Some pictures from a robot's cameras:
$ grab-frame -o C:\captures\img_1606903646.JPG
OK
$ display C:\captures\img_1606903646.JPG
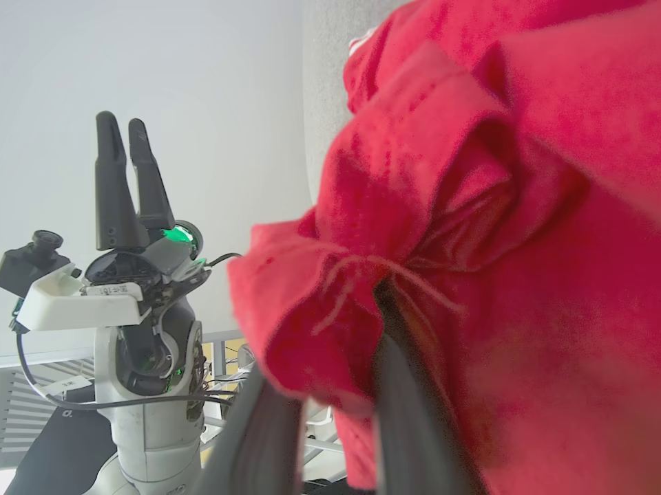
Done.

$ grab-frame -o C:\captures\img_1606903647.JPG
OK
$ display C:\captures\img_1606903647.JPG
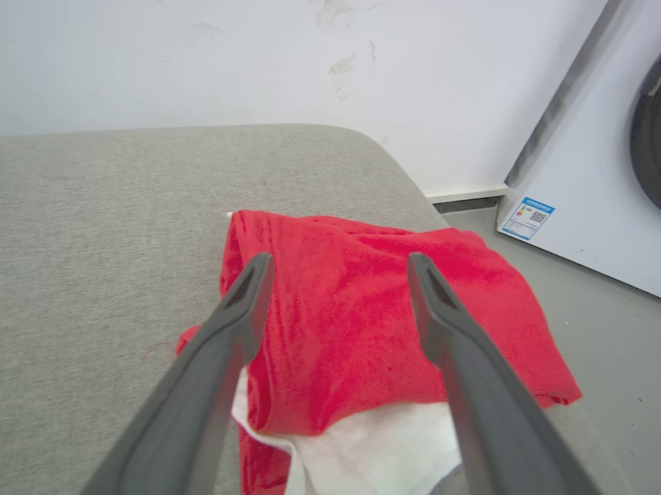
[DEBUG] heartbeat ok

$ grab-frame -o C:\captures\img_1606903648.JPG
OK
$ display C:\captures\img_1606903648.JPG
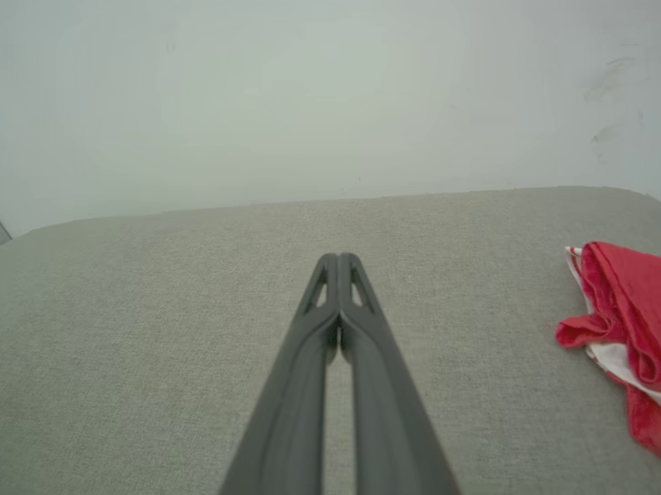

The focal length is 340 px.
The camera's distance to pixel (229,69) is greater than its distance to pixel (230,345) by 30.7 cm.
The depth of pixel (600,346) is 23.0 cm.
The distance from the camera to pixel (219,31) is 57.6 cm.
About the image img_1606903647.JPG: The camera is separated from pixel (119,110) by 48.7 cm.
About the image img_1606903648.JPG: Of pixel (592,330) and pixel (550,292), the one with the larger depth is pixel (550,292).
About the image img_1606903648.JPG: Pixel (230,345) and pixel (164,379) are 5.9 cm apart.
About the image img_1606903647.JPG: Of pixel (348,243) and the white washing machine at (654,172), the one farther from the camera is the white washing machine at (654,172).
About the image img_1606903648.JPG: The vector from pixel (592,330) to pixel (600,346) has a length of 1.1 cm.
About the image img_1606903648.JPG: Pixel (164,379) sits 28.3 cm from the camera.
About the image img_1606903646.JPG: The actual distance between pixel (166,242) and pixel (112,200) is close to 4.8 cm.
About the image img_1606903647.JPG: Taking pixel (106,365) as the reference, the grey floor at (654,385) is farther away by 49.0 cm.
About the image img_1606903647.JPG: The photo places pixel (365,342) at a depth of 18.5 cm.
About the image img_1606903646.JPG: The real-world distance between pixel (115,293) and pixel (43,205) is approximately 58.1 cm.
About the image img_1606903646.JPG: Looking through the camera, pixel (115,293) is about 20.7 cm away.
